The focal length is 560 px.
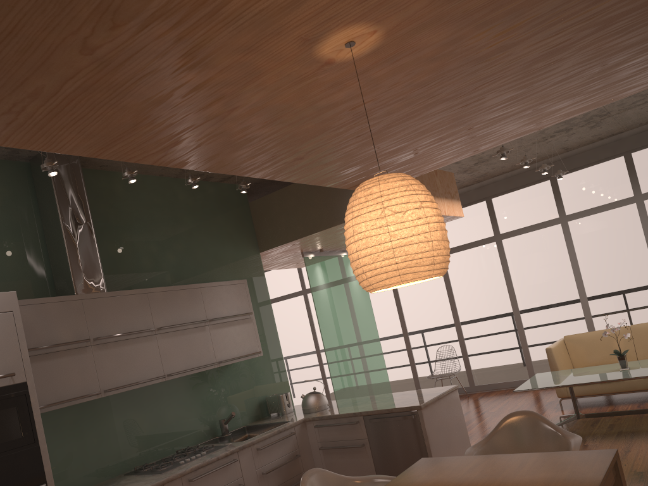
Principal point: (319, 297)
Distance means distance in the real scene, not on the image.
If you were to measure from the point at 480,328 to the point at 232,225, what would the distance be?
16.8 ft

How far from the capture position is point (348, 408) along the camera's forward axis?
505 cm

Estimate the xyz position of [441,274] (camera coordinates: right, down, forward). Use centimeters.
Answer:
(47, -9, 218)

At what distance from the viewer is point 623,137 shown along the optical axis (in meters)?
7.88

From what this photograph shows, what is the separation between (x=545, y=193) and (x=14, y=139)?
7.79 meters

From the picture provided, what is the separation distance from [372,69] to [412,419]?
2.78m

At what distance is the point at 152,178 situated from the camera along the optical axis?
520 centimetres

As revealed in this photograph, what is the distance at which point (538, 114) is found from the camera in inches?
155

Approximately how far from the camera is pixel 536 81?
3.27 meters

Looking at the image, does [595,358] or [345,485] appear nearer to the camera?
[345,485]

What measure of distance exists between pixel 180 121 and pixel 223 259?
10.0 ft

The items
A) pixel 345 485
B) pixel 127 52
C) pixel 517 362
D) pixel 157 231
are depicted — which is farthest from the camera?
pixel 517 362

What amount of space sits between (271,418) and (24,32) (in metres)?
4.30

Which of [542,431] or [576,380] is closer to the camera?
[542,431]

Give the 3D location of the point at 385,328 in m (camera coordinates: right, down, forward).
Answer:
(1.21, 0.57, 10.40)

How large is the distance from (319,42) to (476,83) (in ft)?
3.99

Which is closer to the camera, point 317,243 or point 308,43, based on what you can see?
point 308,43

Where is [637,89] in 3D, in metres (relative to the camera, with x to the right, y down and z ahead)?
(2.21, -1.45, 3.89)

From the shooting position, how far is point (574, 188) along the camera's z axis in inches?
327

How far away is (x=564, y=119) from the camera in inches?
166

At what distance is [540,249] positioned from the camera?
866 cm

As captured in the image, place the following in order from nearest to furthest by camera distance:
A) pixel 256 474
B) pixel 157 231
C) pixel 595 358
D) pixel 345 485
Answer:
pixel 345 485, pixel 256 474, pixel 157 231, pixel 595 358

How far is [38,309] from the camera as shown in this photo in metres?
3.71
